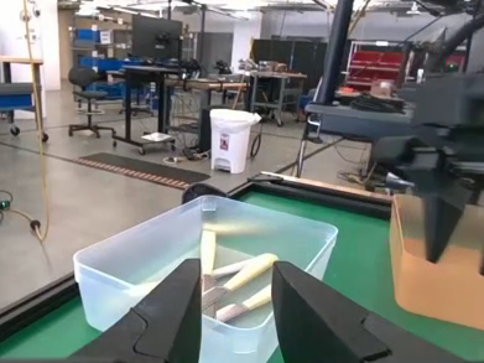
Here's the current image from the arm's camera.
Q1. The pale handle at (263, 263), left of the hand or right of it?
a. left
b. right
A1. b. right

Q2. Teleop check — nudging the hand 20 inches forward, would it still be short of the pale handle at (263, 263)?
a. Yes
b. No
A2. b. No

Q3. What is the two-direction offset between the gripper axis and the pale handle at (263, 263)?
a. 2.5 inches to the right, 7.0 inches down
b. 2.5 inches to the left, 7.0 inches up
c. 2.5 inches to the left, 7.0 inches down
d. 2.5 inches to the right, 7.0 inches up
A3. a. 2.5 inches to the right, 7.0 inches down

